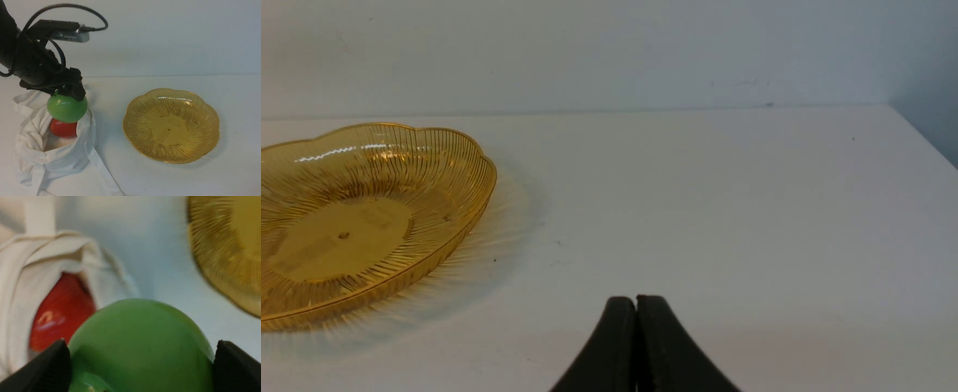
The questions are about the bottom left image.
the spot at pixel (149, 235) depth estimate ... 12 inches
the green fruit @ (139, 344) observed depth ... 4 inches
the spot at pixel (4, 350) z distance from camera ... 9 inches
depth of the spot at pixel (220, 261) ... 12 inches
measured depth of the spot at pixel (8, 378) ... 3 inches
